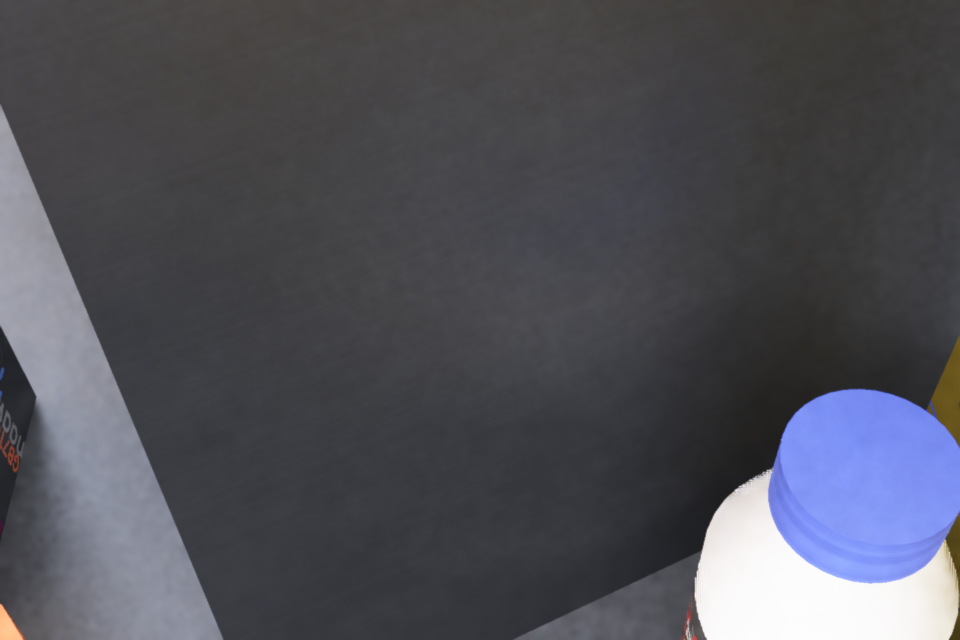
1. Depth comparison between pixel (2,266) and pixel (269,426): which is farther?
That's pixel (2,266).
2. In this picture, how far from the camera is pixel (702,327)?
Close to 0.249 m.
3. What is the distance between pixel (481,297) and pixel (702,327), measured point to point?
My estimate is 0.059 m.
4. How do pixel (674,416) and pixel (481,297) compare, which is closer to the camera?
Should be pixel (481,297).
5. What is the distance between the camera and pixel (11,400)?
Somewhere near 0.348 m.
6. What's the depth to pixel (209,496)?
The camera is 0.214 m from pixel (209,496).
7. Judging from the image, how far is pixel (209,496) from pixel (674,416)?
0.105 m
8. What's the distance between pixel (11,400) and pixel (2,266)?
Somewhere around 0.070 m.
